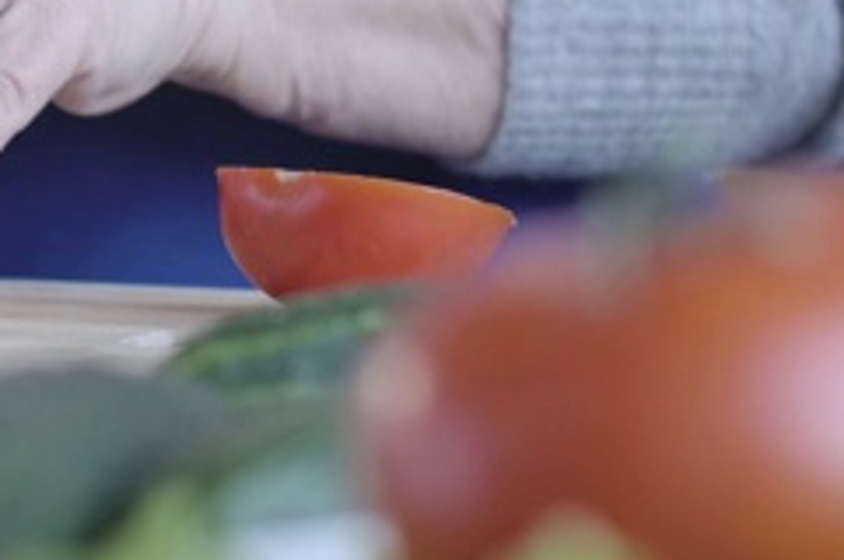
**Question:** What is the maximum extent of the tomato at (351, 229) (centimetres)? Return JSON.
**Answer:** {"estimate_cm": 7.2}

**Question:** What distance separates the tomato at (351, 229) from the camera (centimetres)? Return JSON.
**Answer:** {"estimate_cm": 126.8}

